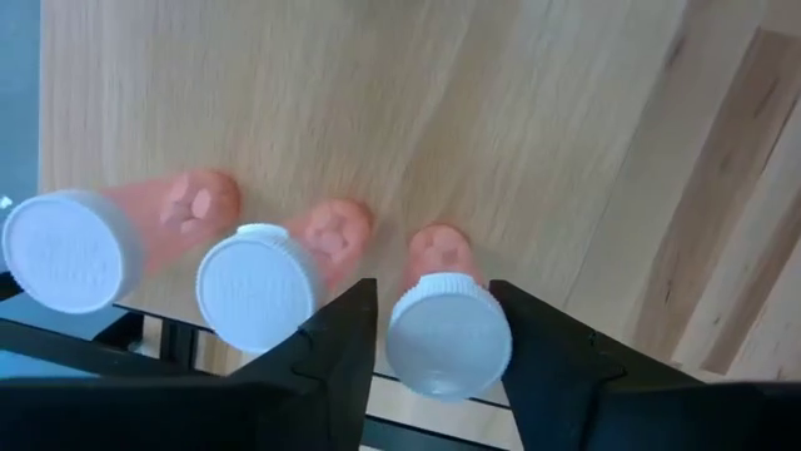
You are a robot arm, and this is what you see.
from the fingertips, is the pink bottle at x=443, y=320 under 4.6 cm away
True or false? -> True.
